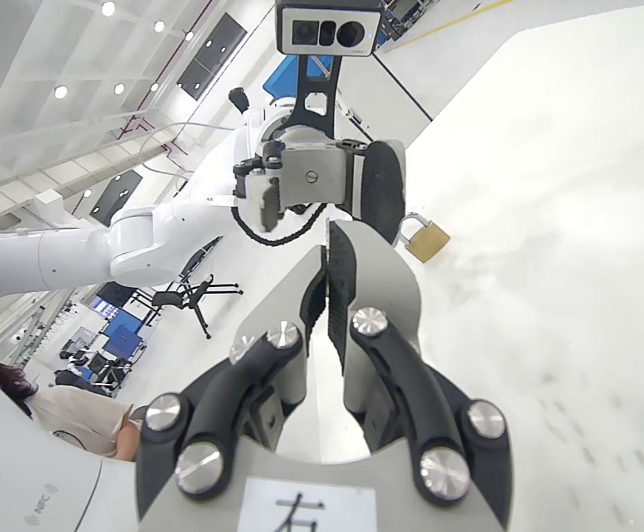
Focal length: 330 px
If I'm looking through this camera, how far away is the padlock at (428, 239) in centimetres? 39.6 centimetres
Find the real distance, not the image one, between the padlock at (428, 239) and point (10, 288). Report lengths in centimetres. 55.2 centimetres
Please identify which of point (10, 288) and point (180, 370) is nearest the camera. point (10, 288)
